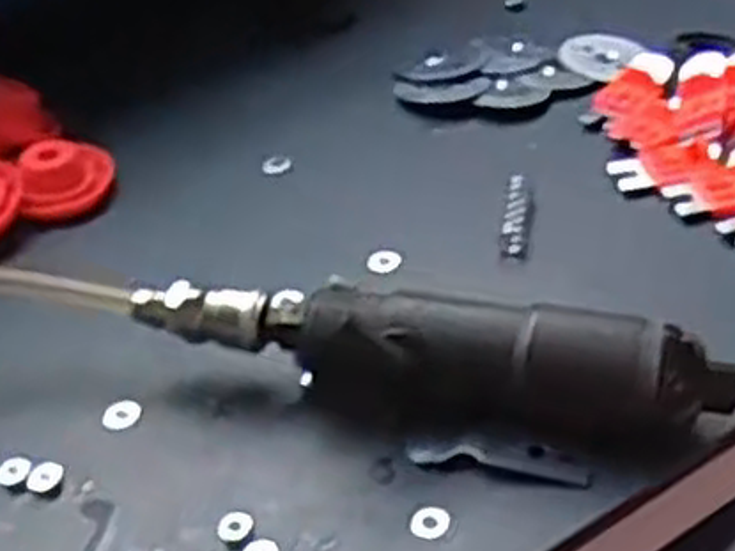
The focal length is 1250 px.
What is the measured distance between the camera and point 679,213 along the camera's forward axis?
53.5cm

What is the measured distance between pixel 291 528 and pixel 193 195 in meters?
0.211

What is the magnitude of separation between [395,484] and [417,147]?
217mm

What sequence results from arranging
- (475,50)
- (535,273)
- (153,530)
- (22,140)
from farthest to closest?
(475,50) > (22,140) > (535,273) > (153,530)

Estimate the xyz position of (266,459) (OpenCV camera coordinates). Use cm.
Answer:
(-3.5, 6.4, 43.4)

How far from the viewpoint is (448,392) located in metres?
0.427

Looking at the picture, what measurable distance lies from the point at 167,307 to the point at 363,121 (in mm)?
187

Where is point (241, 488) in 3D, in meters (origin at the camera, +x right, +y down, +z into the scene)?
(-0.042, 0.071, 0.419)

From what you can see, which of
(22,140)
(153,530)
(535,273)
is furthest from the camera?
(22,140)

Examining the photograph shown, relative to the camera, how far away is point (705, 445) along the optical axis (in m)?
0.423

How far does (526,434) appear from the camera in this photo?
42.5 cm

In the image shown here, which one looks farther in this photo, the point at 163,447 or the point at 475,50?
the point at 475,50

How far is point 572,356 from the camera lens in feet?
1.394

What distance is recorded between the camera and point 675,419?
42.1 cm

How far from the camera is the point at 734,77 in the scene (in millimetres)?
577

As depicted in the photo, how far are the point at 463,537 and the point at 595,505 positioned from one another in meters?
0.045

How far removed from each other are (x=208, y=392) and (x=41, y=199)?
0.136m

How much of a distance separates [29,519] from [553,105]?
324 mm

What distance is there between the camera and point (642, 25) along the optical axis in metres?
0.687

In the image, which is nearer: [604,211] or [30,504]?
[30,504]

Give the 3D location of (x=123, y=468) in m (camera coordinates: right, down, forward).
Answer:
(-0.084, 0.067, 0.434)

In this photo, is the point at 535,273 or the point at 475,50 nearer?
the point at 535,273

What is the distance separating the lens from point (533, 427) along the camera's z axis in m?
0.425
